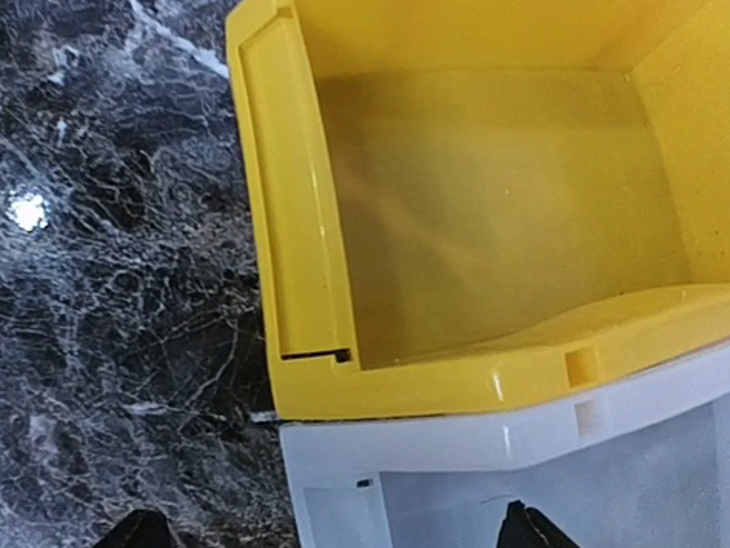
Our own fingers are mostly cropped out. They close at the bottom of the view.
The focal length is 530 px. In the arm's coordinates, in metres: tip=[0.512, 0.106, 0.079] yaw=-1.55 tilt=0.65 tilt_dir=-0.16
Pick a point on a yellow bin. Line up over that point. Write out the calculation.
Yellow bin: pixel (542, 176)
Spot straight below the gripper: (320, 509)
Gap right in the image ≈ 0.085 m
Gap up in the image ≈ 0.101 m
Image right, in the arm's axes = (cos(yaw), sin(yaw)) = (cos(-1.55), sin(-1.55)) = (0.021, -1.000)
Image up, in the arm's axes = (-sin(yaw), cos(yaw)) = (1.000, 0.021)
Move = gap right × image right + gap up × image up = 0.085 × (0.021, -1.000) + 0.101 × (1.000, 0.021) = (0.103, -0.083) m
Target = tip + move = (0.512, 0.106) + (0.103, -0.083) = (0.615, 0.023) m
Distance to move = √(0.103² + (-0.083)²) = 0.132 m
Lined up to begin with (within 0.02 m)? 0.132 ≥ 0.02, so no
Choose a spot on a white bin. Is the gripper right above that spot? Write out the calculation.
White bin: pixel (690, 473)
Spot straight below the gripper: (320, 509)
Gap right in the image ≈ 0.155 m
Gap up in the image ≈ -0.015 m (as if seen from straight overhead; perspective puts the point's pixel above the landing spot)
Image right, in the arm's axes = (cos(yaw), sin(yaw)) = (cos(-1.55), sin(-1.55)) = (0.021, -1.000)
Image up, in the arm's axes = (-sin(yaw), cos(yaw)) = (1.000, 0.021)
Move = gap right × image right + gap up × image up = 0.155 × (0.021, -1.000) + (-0.015) × (1.000, 0.021) = (-0.012, -0.155) m
Target = tip + move = (0.512, 0.106) + (-0.012, -0.155) = (0.500, -0.049) m
Distance to move = √((-0.012)² + (-0.155)²) = 0.155 m
Lined up (within 0.02 m)? 0.155 ≥ 0.02, so no
